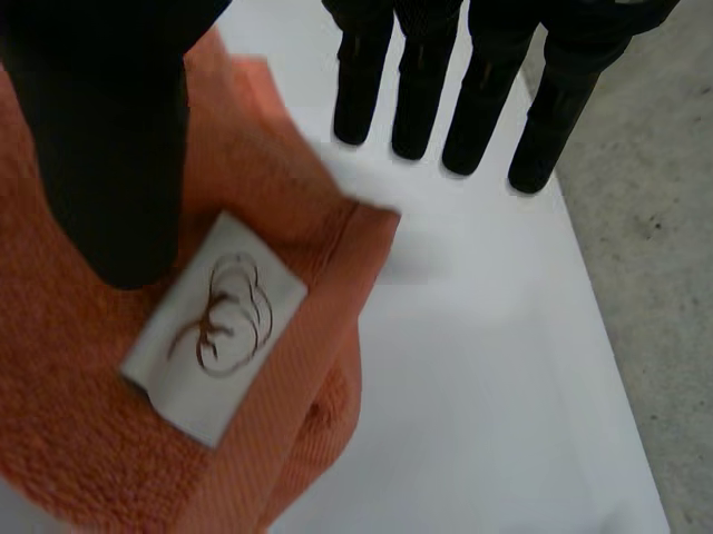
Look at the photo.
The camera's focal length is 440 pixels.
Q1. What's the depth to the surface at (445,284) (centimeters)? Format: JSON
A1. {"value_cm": 26.7}

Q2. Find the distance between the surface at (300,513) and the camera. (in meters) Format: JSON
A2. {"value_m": 0.161}

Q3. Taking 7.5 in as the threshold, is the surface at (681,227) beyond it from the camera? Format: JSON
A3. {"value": true}

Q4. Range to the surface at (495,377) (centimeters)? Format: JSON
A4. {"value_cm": 27.5}

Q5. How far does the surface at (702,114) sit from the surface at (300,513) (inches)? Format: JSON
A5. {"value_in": 19.9}

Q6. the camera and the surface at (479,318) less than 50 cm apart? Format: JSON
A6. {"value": true}

